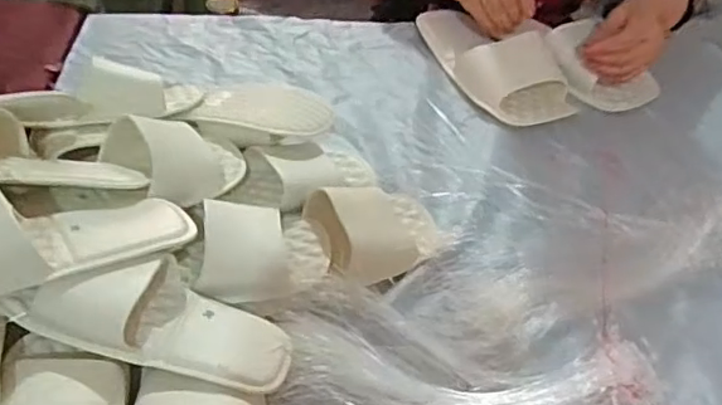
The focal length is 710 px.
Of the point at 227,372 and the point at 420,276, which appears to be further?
the point at 420,276

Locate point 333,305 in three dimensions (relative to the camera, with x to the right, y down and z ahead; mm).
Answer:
(-25, 91, 625)

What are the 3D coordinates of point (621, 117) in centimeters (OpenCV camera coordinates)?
(31.3, -10.2, 91.1)

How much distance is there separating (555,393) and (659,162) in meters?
0.376

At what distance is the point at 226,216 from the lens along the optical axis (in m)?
0.620

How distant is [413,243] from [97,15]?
598 mm

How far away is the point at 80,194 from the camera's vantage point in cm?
62.3

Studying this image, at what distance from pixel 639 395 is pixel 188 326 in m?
0.364

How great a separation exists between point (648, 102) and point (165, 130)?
0.597 meters

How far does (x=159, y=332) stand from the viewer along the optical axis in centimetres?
53.3

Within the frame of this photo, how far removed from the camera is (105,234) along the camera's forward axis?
546mm

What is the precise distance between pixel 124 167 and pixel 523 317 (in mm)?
387

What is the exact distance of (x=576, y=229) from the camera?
0.738 m

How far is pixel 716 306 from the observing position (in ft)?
2.267

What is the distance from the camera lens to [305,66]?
929 mm

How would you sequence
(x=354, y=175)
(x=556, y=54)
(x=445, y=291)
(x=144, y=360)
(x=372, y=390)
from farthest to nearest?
(x=556, y=54)
(x=354, y=175)
(x=445, y=291)
(x=372, y=390)
(x=144, y=360)

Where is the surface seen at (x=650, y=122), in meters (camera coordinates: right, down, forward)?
(0.345, -0.095, 0.906)

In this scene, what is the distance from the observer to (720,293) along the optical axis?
702 mm

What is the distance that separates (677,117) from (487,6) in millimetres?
265

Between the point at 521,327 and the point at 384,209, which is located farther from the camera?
the point at 384,209

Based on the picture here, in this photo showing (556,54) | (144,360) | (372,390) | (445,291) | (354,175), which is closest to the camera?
(144,360)

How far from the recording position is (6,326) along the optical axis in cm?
51.4

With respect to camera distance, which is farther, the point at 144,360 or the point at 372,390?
the point at 372,390
